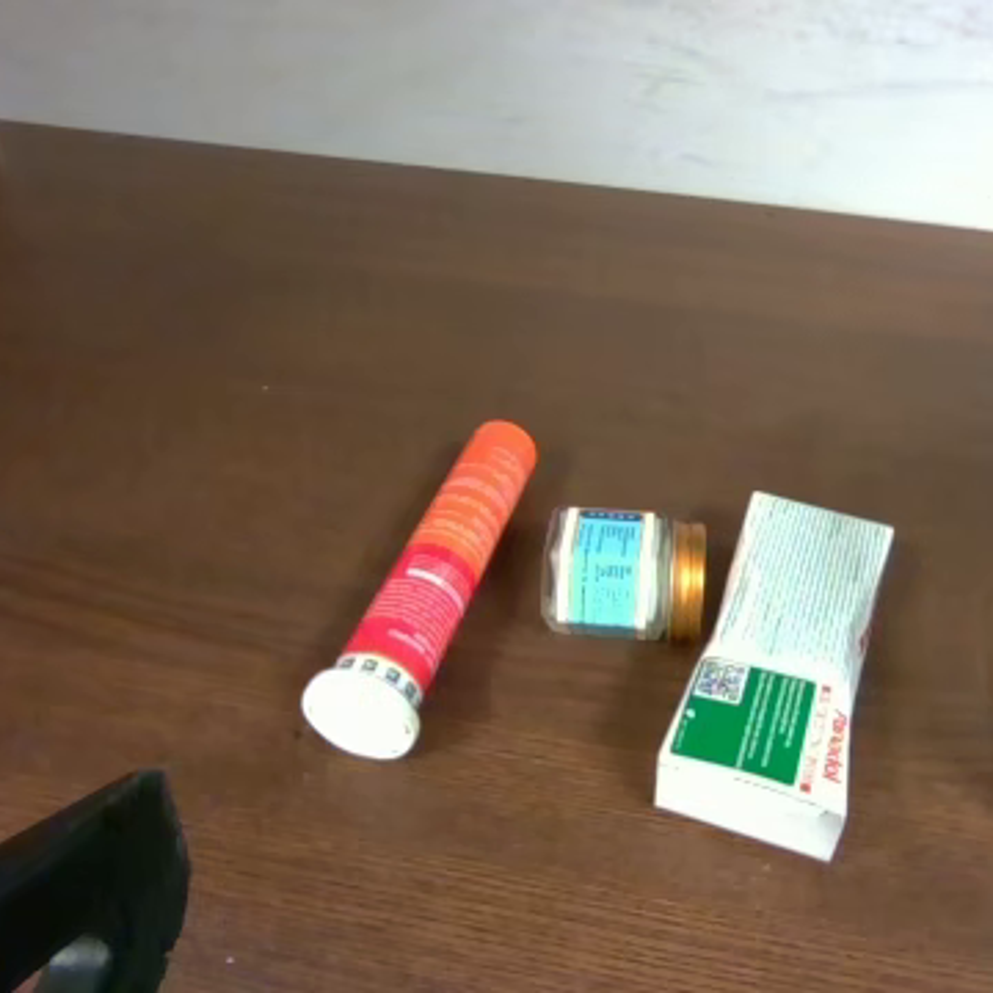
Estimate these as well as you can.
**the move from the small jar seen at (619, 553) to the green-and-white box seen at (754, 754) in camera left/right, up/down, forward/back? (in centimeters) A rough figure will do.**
Right by 4 centimeters, down by 5 centimeters, back by 4 centimeters

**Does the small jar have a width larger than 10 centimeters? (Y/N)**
N

